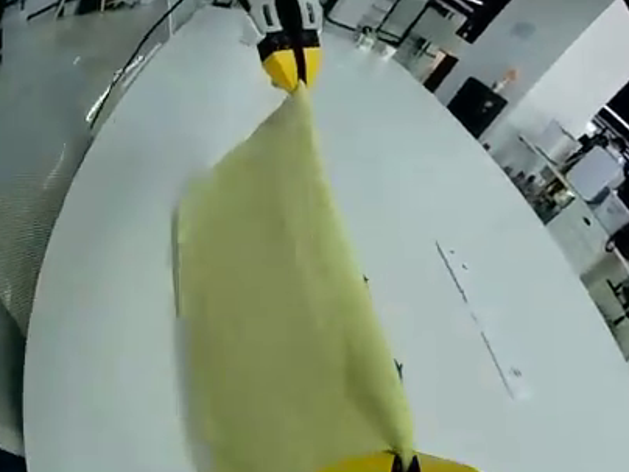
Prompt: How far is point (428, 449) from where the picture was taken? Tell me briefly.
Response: From the lens, point (428, 449) is about 268 mm away.

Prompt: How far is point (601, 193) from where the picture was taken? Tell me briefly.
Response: From the lens, point (601, 193) is about 1705 mm away.

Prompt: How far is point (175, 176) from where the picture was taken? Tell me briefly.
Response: From the lens, point (175, 176) is about 418 mm away.

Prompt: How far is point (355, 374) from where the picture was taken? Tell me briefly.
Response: From the lens, point (355, 374) is about 127 mm away.

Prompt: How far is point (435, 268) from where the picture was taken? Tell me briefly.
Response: From the lens, point (435, 268) is about 481 mm away.

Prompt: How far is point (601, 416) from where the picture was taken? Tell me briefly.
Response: From the lens, point (601, 416) is about 376 mm away.

